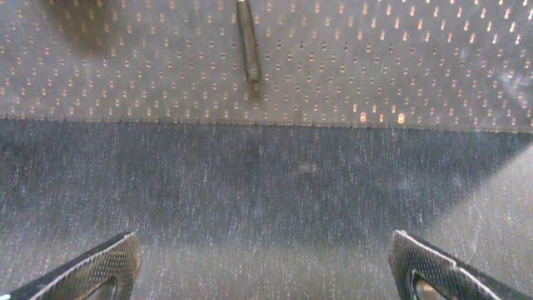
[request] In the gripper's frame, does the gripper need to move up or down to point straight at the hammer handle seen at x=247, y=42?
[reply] Up
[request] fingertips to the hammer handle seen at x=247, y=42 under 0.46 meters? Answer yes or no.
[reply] Yes
